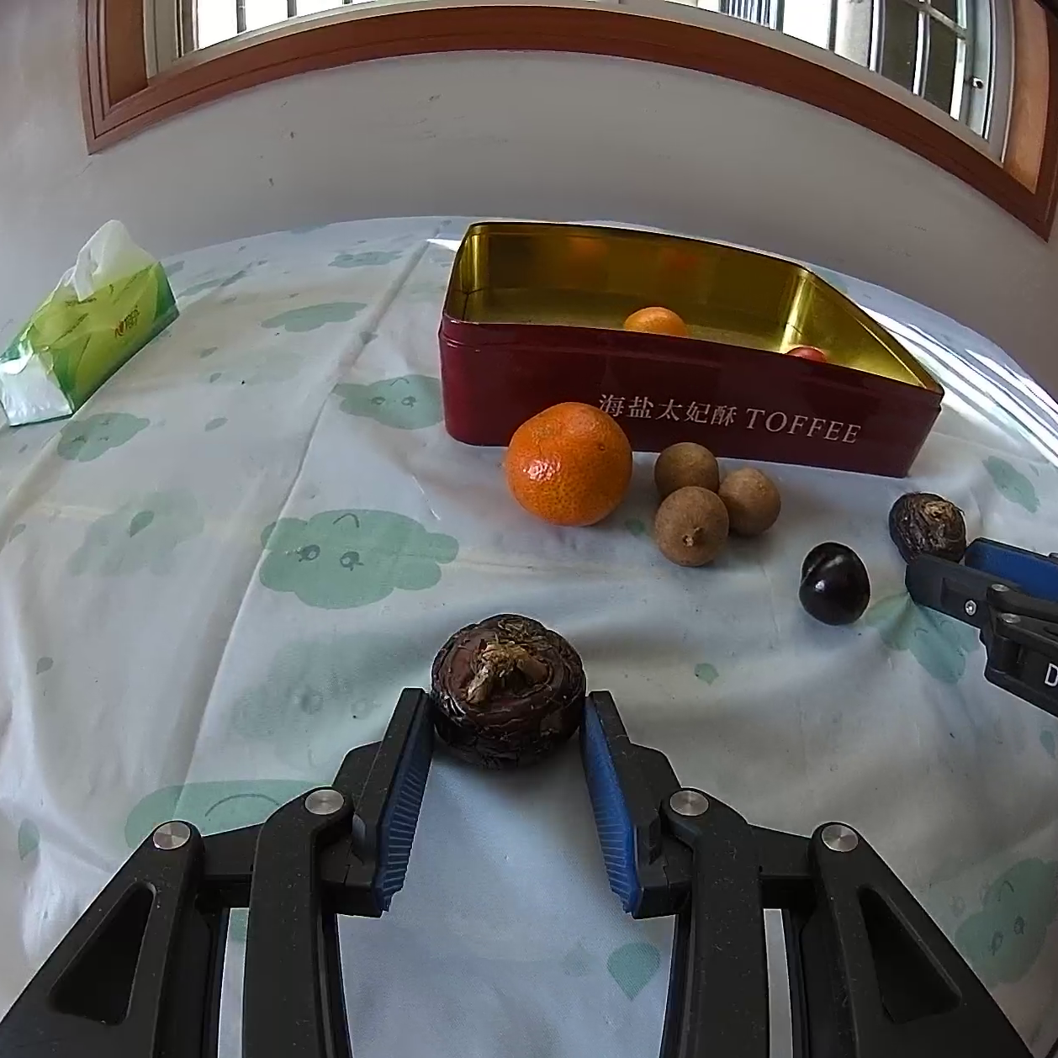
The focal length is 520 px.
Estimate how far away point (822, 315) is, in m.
0.268
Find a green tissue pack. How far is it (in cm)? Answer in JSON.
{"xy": [115, 298], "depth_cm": 24.5}
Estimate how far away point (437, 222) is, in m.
0.433
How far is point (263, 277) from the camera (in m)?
0.360
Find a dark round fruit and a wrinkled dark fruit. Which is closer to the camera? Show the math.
Dark round fruit: pixel (835, 582), depth: about 13.6 cm
Wrinkled dark fruit: pixel (508, 681), depth: about 11.0 cm
Depths: 11.0 < 13.6
Answer: wrinkled dark fruit
